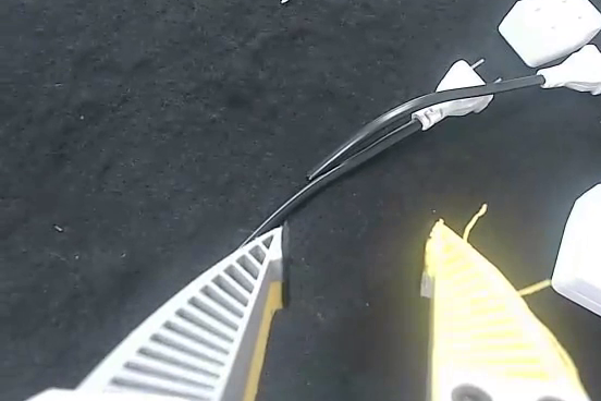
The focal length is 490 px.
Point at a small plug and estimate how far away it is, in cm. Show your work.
Pixel: (584, 72)
Endpoints: (571, 56), (590, 93)
Size in the image = √((590 − 571)² + (93 − 56)²) = 42 px
Real size ≈ 2.2 cm
Distance = focal length × real size ÷ size in the image = 490 × 2.2 ÷ 42 = 25.7 cm
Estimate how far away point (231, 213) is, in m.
0.186
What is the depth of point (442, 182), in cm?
20.9
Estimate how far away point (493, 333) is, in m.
0.092
